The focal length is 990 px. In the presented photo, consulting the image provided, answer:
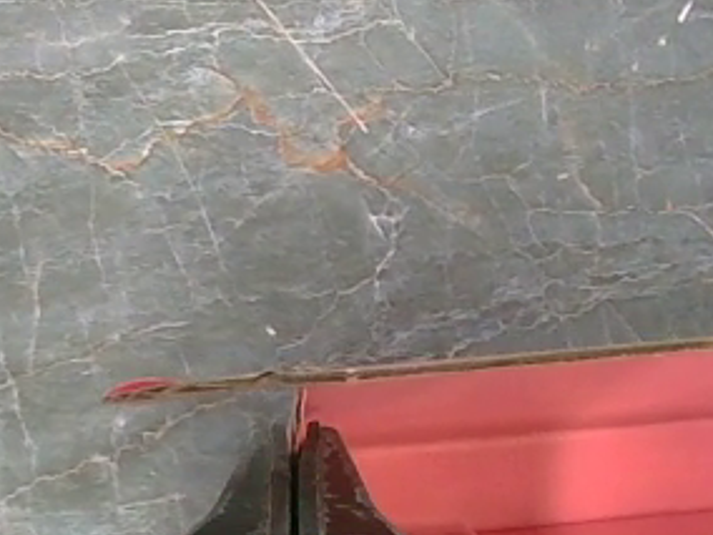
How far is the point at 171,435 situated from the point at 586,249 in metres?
0.11

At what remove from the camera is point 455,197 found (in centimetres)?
24.7

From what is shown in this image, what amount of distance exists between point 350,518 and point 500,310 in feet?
0.45

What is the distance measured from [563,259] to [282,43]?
3.47 inches

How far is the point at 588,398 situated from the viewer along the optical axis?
184 mm

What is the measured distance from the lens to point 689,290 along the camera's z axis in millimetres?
254

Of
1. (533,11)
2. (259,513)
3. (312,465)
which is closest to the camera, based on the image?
(259,513)

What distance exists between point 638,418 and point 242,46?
129 mm

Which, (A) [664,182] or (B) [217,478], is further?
(A) [664,182]

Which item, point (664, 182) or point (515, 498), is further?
point (664, 182)

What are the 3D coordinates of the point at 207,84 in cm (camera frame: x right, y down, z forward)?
(-3.6, -4.4, 24.1)

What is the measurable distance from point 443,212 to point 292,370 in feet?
0.18

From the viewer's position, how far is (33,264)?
0.22m

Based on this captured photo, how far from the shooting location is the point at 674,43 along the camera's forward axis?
278mm

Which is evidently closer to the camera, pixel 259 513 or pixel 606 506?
pixel 259 513

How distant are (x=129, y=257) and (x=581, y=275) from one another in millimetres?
110

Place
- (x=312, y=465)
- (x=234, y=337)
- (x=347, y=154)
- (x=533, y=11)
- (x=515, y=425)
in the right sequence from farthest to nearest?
1. (x=533, y=11)
2. (x=347, y=154)
3. (x=234, y=337)
4. (x=515, y=425)
5. (x=312, y=465)

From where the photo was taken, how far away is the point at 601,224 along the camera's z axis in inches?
9.99

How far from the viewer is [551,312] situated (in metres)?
0.24

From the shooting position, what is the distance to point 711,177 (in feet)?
0.87

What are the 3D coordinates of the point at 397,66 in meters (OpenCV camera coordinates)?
(0.010, -0.051, 0.255)

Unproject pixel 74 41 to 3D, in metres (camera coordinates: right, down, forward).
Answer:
(-0.068, -0.054, 0.236)

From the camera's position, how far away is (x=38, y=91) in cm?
23.0
